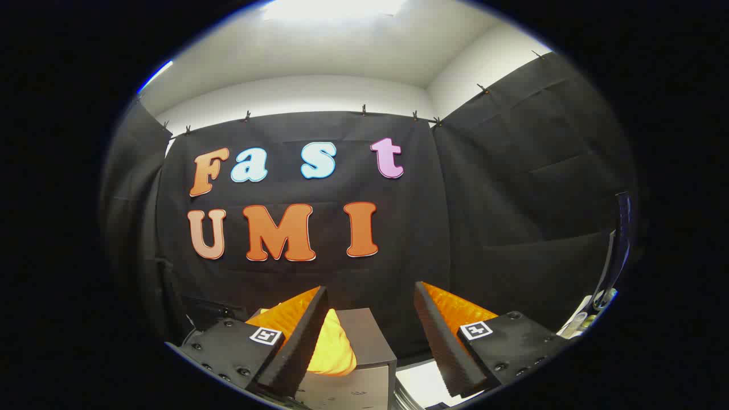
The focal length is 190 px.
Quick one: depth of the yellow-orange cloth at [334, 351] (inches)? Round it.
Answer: 14
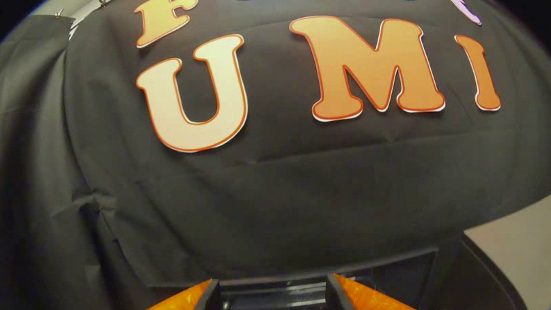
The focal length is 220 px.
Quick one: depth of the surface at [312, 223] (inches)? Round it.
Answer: 24
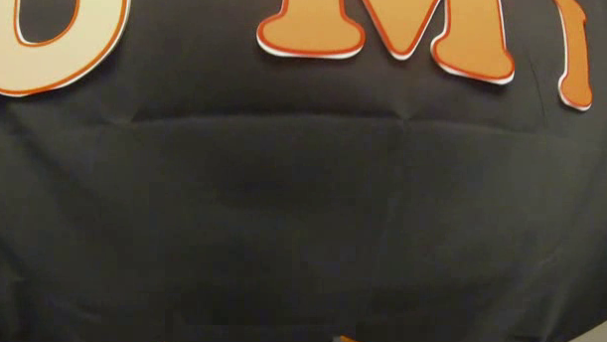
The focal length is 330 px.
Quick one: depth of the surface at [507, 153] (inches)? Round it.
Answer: 20
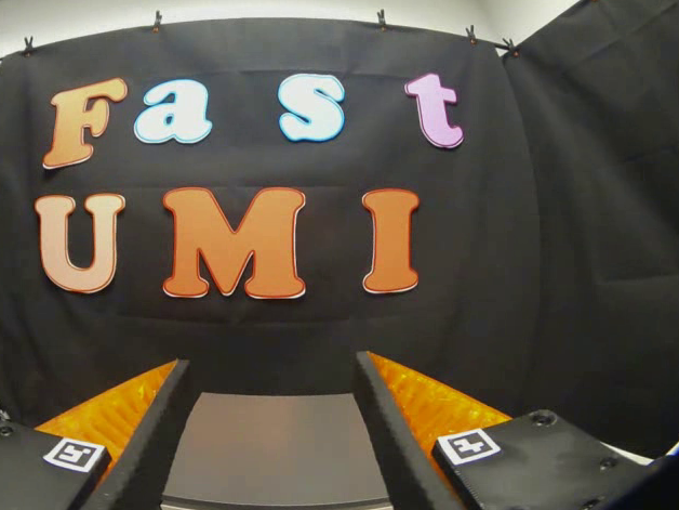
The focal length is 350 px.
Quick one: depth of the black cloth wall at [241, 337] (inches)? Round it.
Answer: 39
